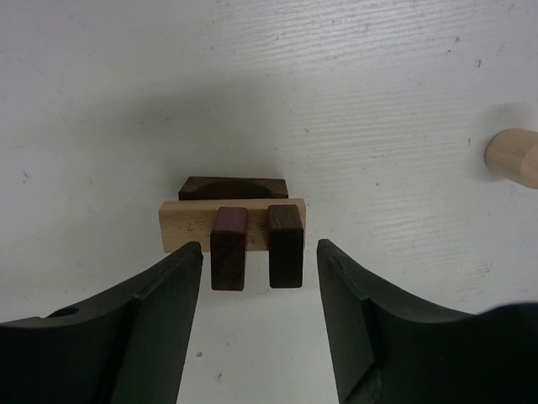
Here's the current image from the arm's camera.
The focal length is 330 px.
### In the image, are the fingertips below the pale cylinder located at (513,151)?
Yes.

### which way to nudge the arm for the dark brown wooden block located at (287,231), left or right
Relative to the gripper, the dark brown wooden block located at (287,231) is on the right.

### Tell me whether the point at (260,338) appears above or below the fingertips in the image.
In the image, the point at (260,338) is below the fingertips.

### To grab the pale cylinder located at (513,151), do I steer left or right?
With the gripper as reference, the pale cylinder located at (513,151) sits to the right.

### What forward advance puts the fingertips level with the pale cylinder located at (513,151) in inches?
Ignoring sideways offset, the pale cylinder located at (513,151) is ahead of the fingertips along the tool axis by 2.3 inches.

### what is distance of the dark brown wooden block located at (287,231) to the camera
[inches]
The z-distance from the camera to the dark brown wooden block located at (287,231) is 5.6 inches.

